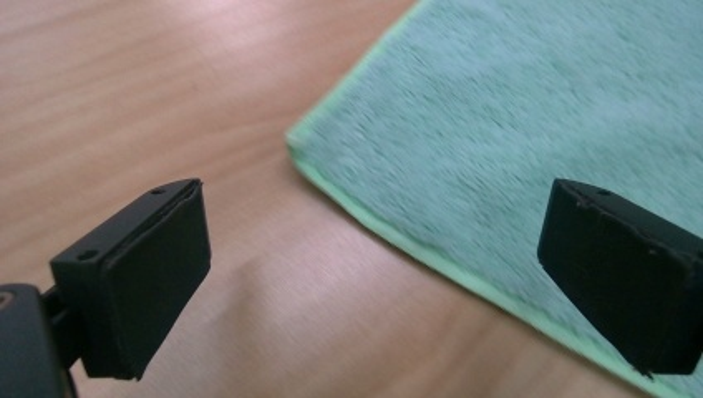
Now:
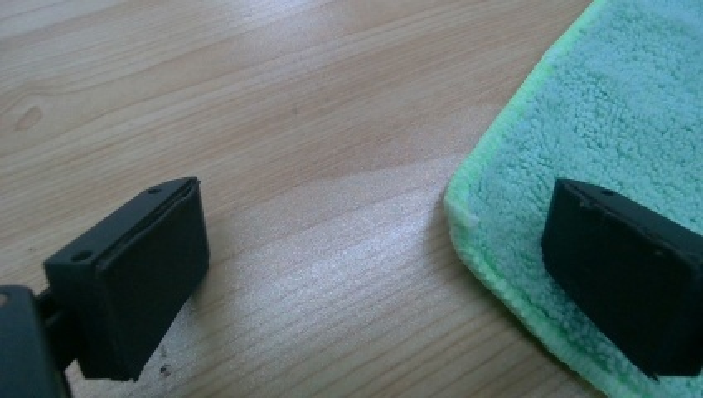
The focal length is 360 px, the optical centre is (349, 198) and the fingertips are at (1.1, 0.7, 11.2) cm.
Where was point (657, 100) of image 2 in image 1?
[456, 63]
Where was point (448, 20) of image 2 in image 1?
[315, 17]
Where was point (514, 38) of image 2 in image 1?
[362, 28]
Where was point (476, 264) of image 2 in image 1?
[310, 175]
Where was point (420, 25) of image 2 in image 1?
[294, 22]
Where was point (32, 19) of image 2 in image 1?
out of view
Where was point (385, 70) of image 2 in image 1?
[274, 53]
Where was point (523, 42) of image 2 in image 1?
[368, 30]
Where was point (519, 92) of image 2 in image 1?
[359, 62]
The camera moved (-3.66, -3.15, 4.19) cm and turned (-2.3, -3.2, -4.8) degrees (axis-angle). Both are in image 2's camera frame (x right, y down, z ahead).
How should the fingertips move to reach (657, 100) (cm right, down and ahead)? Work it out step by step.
In image 1: (456, 63)
Lens distortion: small
With the camera's turn undone = (456, 63) rotated by (2.3, 3.2, 4.8) degrees = (492, 54)
Shift in x = 492 - 657 = -165 px
Pixels from centre = 492 - 349 = 143 px
Depth = (focal length · move right - pixels from centre · move ahead) / shift = (360 · (-3.66) - 143 · 4.19) / (-165) = (-1317.6 - 599.17) / (-165) = -1916.77 / (-165) = 11.6 cm
Right of the camera = (x - centre x) · depth / focal length = (657 - 349) · 11.6 / 360 = 9.9 cm
Down from the camera = (y - centre y) · depth / focal length = (100 - 198) · 11.6 / 360 = -3.2 cm
Offset = (right, down, depth) - fingertips = (9.9, -3.2, 11.6) - (1.1, 0.7, 11.2) = (8.8, -3.9, 0.4) cm
Between the fingers? no
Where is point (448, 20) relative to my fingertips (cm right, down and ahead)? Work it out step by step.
In image 1: (315, 17)
Lens distortion: small
With the camera's turn undone = (315, 17) rotated by (2.3, 3.2, 4.8) degrees = (351, -2)
Shift in x = 351 - 448 = -97 px
Pixels from centre = 351 - 349 = 2 px
Depth = (focal length · move right - pixels from centre · move ahead) / shift = (360 · (-3.66) - 2 · 4.19) / (-97) = (-1317.6 - 8.38) / (-97) = -1325.98 / (-97) = 13.7 cm
Right of the camera = (x - centre x) · depth / focal length = (448 - 349) · 13.7 / 360 = 3.8 cm
Down from the camera = (y - centre y) · depth / focal length = (20 - 198) · 13.7 / 360 = -6.8 cm
Offset = (right, down, depth) - fingertips = (3.8, -6.8, 13.7) - (1.1, 0.7, 11.2) = (2.7, -7.5, 2.5) cm
Between the fingers? no
